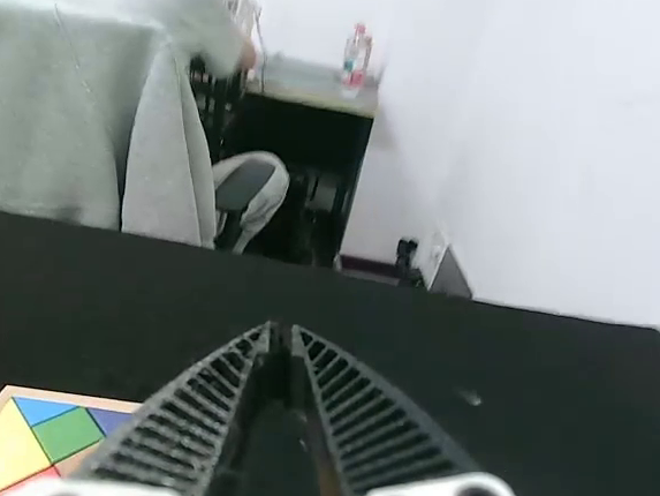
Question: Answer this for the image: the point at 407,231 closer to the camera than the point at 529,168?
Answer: no

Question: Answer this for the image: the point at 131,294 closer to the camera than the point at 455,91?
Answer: yes

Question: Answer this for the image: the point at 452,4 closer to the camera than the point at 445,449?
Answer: no

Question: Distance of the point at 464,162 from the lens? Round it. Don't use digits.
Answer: five feet

